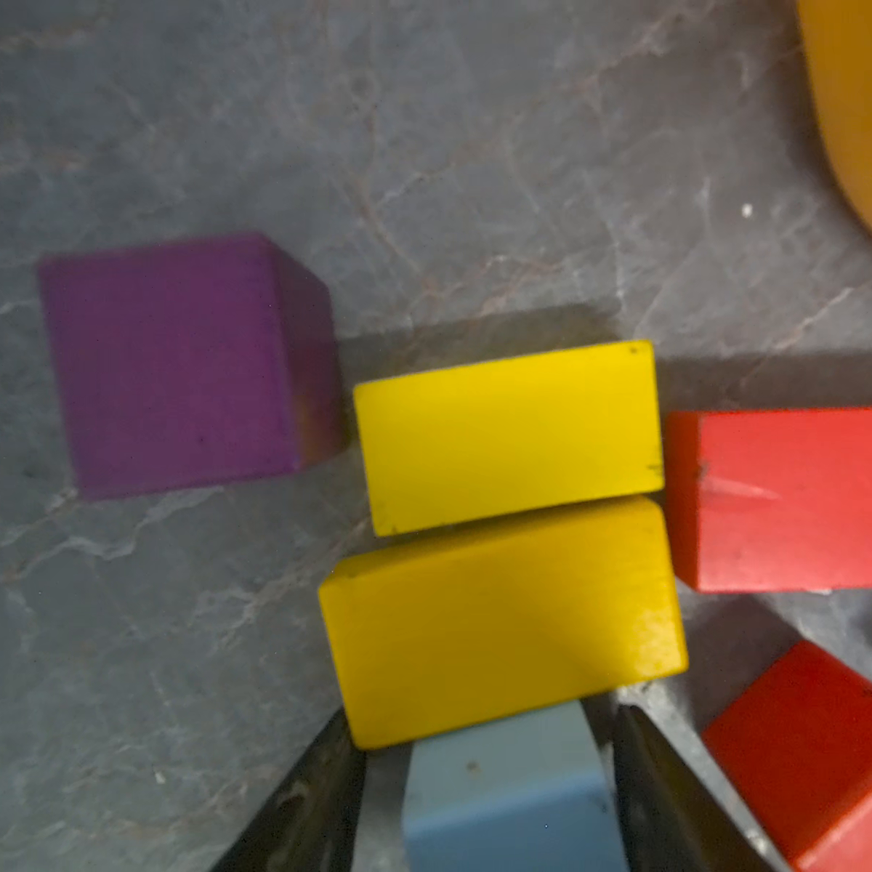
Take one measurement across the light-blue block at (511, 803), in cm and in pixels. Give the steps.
Physical span ≈ 3.1 cm
Edges: (403, 825), (607, 785)
Span in the image = √((607 − 403)² + (825 − 785)²) = 208 px
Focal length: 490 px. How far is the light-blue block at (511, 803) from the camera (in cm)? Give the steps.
Distance = focal length × physical span ÷ span in the image = 490 × 3.1 ÷ 208 = 7.3 cm
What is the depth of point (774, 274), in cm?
9.3
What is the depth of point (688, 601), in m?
0.10
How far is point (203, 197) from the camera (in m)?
0.09
